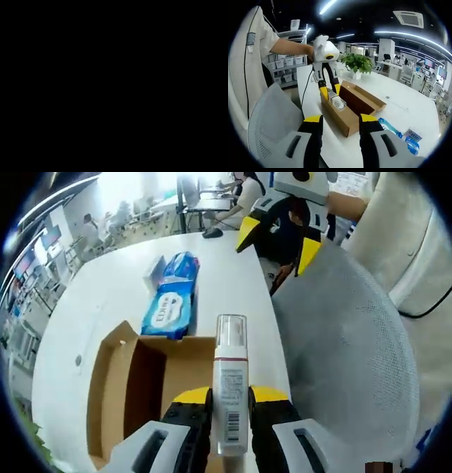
Q: which one is more distant the potted plant @ x=357, y=63 or the bottle @ x=338, y=101
A: the bottle
B: the potted plant
A: B
Q: How far away does the spot at x=384, y=59 sit from the point where this was shot?
A: 9215 millimetres
B: 4227 millimetres
C: 890 millimetres
D: 1939 millimetres
A: B
Q: Find the distance between the spot at x=367, y=67 and the camera.
A: 177 millimetres
B: 738 millimetres
C: 361 millimetres
A: B
